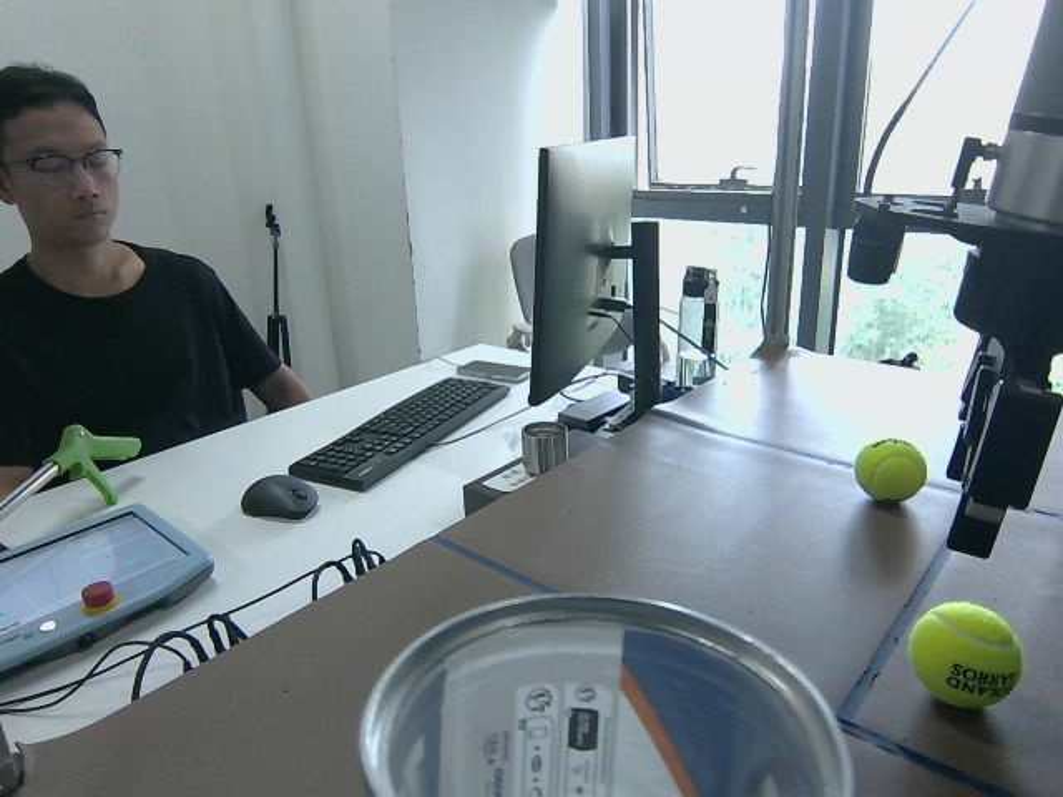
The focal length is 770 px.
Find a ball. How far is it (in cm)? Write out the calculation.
Location: (965, 651)
Opposite edges: (930, 690), (1002, 617)
Size in the image = sqrt((1002 - 930)^2 + (690 - 617)^2) = 103 px
True size ≈ 6.8 cm
Depth = focal length * true size / size in the image = 770 * 6.8 / 103 = 50.8 cm
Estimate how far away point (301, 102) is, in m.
2.312
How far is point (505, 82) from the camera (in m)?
2.450
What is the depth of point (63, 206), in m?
1.175
